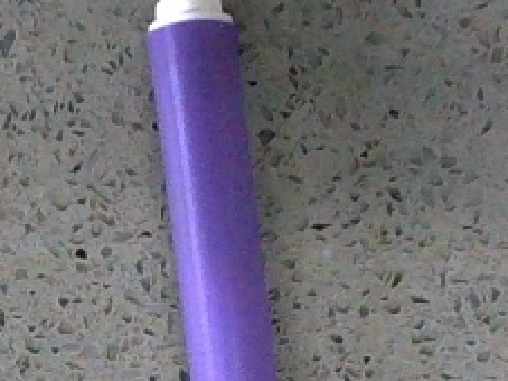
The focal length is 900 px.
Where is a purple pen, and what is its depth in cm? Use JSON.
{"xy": [189, 36], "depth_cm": 15.1}
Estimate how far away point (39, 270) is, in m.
0.165
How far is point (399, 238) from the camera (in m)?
0.162
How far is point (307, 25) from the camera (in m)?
0.165
